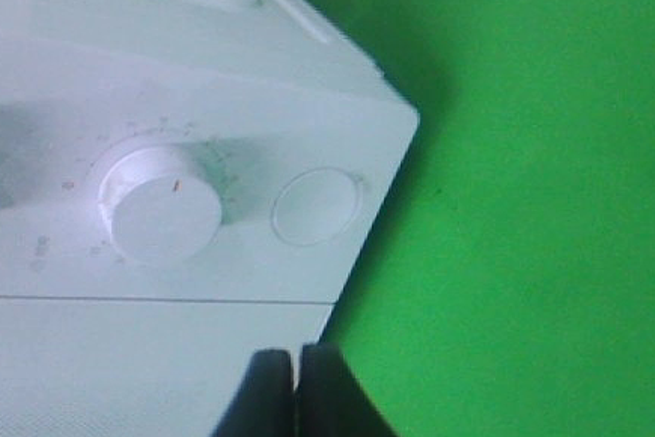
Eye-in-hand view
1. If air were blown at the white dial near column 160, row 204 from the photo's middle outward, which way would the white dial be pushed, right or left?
Left.
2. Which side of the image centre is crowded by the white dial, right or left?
Left.
